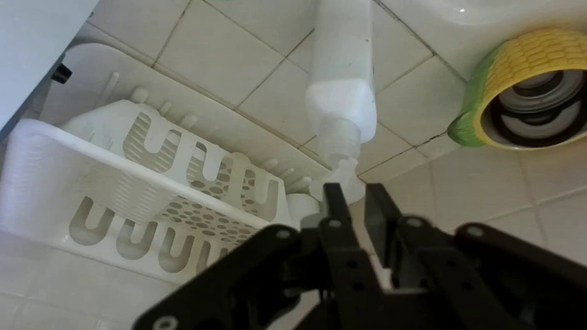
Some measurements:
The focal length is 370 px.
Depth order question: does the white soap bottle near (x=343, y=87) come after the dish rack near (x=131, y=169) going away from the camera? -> No
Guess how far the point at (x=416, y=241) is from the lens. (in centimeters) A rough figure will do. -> 11
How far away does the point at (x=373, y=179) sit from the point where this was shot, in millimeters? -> 577
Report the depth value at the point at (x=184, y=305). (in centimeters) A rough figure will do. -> 9
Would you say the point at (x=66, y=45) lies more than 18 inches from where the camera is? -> No
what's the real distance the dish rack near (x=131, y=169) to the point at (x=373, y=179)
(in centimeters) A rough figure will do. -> 35
